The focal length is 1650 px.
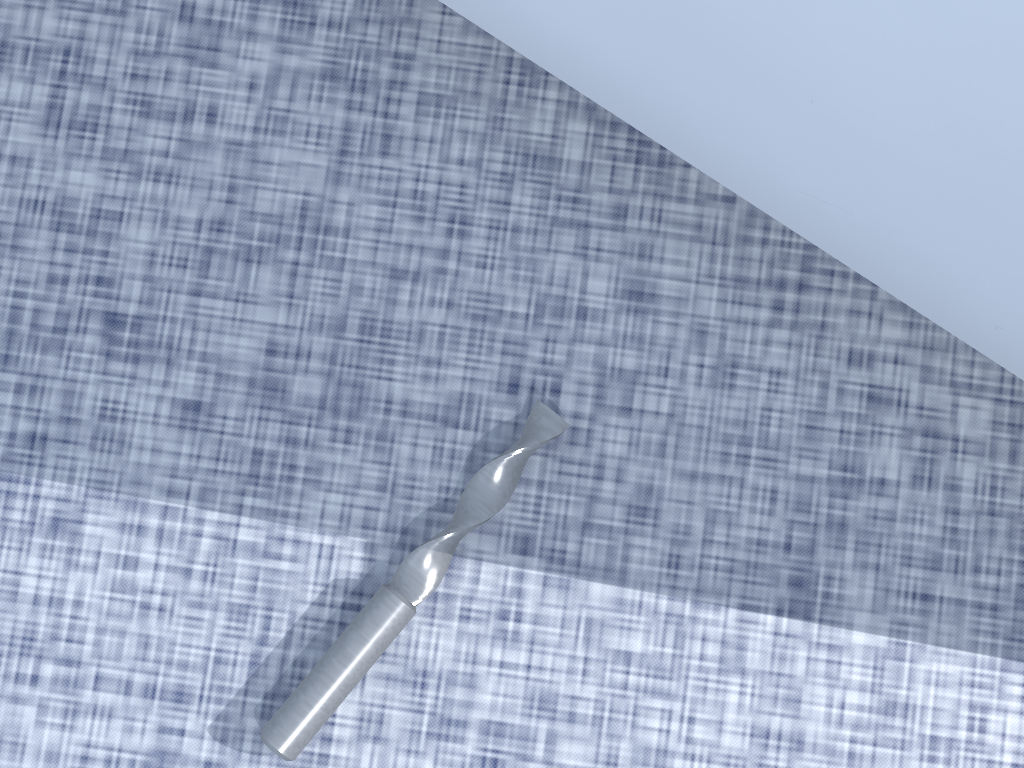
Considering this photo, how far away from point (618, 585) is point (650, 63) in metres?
0.107

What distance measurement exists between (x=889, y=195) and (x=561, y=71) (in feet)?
0.278

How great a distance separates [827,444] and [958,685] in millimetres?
57

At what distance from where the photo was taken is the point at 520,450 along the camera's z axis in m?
0.341

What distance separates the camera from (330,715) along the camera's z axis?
336 millimetres

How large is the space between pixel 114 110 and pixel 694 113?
127 millimetres

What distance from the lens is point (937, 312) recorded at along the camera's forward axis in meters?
0.348

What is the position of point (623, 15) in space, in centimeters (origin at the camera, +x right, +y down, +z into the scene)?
(2.1, -6.9, 30.8)

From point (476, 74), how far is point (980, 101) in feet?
0.455

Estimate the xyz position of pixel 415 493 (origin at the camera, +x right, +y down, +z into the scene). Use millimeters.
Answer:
(-20, 23, 349)

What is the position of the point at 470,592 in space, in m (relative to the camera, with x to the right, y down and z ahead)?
(-0.009, 0.044, 0.345)

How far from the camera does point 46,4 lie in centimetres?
36.5

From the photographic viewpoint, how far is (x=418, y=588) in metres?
0.339

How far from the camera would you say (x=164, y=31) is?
36.4 cm

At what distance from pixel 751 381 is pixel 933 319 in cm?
4.1

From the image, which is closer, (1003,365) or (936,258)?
(936,258)

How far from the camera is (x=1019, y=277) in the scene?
0.304m

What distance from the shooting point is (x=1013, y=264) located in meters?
0.300

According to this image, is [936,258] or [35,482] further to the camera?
[35,482]

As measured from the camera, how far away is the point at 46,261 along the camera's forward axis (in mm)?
356
